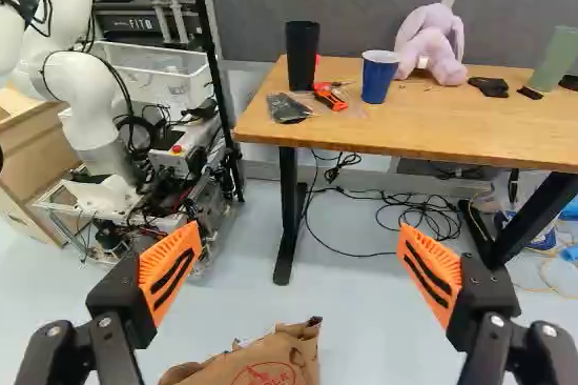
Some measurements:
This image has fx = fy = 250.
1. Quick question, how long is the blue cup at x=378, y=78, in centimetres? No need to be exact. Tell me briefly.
Somewhere around 13cm.
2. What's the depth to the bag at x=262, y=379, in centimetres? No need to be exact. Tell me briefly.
61cm, roughly.
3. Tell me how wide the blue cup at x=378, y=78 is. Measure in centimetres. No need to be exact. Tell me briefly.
I'd put it at 8cm.
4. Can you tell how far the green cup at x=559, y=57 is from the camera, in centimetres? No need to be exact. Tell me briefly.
The camera is 68cm from the green cup at x=559, y=57.
